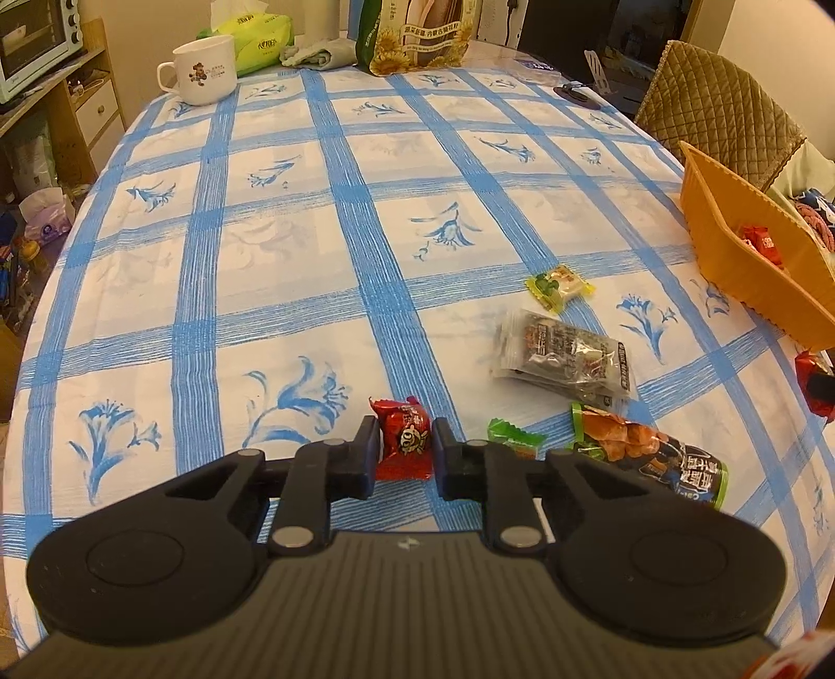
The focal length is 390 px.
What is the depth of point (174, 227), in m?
0.26
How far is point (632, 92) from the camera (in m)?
2.49
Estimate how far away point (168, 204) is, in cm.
27.1
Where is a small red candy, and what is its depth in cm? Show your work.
Position in the image: (404, 423)
Edges: (399, 401), (403, 479)
Size in the image = sqrt((403 - 399)^2 + (479 - 401)^2) = 78 px
Actual size: about 3.2 cm
Depth = focal length * actual size / size in the image = 390 * 3.2 / 78 = 16.0 cm
